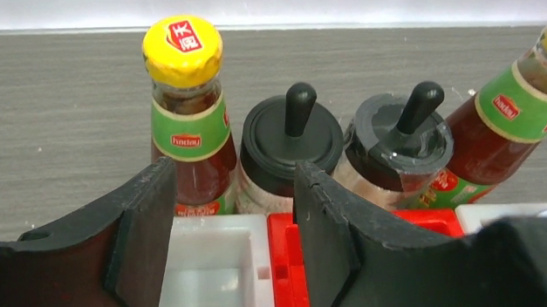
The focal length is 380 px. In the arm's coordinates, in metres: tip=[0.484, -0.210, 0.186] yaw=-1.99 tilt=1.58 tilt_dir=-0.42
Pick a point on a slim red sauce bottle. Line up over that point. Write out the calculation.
Slim red sauce bottle: at (501, 123)
Where the gripper would land: (223, 290)
Offset right in the image: about 0.150 m
Offset up in the image: about 0.052 m
Image right, in the arm's axes = (cos(yaw), sin(yaw)) = (cos(-1.99), sin(-1.99)) = (-0.407, -0.913)
Image up, in the arm's axes = (-sin(yaw), cos(yaw)) = (0.913, -0.407)
Move = offset right * image right + offset up * image up = 0.150 * (-0.407, -0.913) + 0.052 * (0.913, -0.407) = (-0.014, -0.158) m
New position = tip + move = (0.484, -0.210) + (-0.014, -0.158) = (0.470, -0.368) m
Length of the move = sqrt((-0.014)^2 + (-0.158)^2) = 0.159 m
Already lined up (within 0.02 m)? 0.159 >= 0.02, so no
